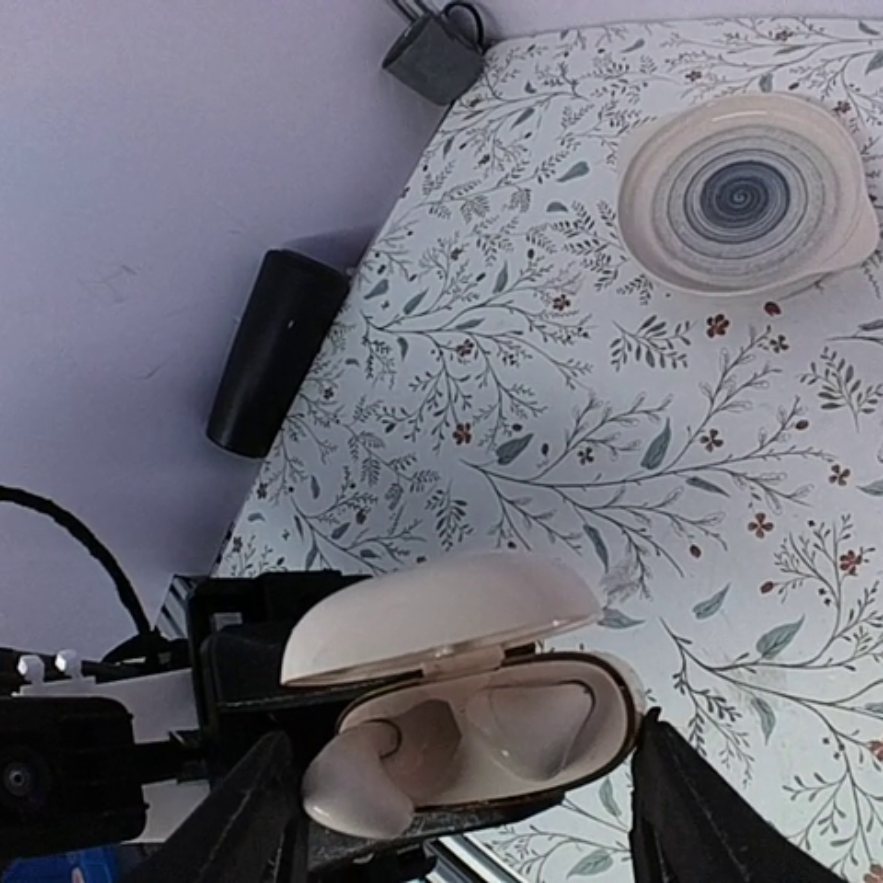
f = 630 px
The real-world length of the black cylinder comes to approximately 211 mm.
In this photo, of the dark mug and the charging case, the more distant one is the dark mug.
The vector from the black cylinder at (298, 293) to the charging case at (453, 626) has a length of 563 mm.
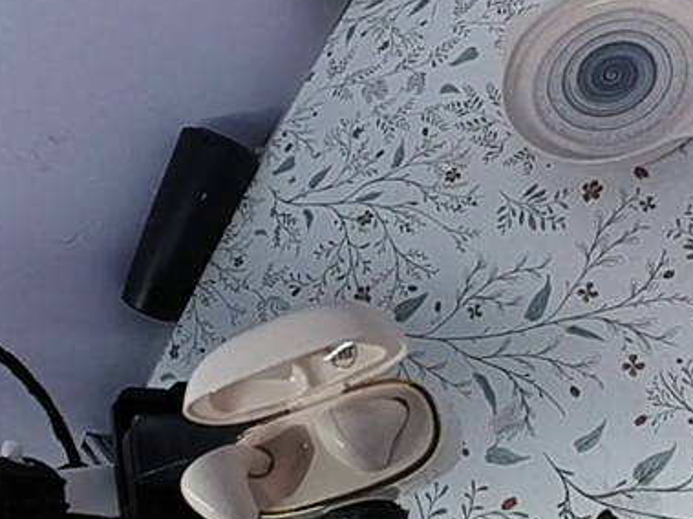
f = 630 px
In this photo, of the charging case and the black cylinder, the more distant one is the black cylinder.
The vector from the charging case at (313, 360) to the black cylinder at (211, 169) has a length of 558 mm.
